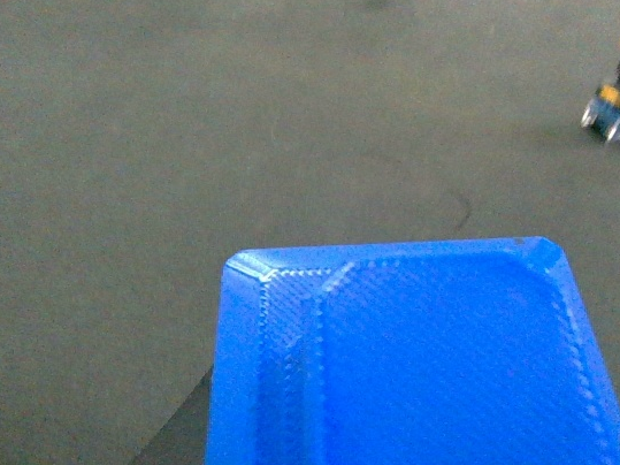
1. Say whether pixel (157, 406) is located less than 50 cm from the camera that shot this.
Yes.
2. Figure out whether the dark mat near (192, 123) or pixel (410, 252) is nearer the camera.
Pixel (410, 252).
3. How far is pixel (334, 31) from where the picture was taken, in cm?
51.0 cm.
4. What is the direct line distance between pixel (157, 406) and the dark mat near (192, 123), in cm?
24.7 cm.
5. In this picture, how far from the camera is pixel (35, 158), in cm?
39.0 cm.
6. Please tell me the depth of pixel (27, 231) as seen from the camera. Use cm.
33.4 cm.
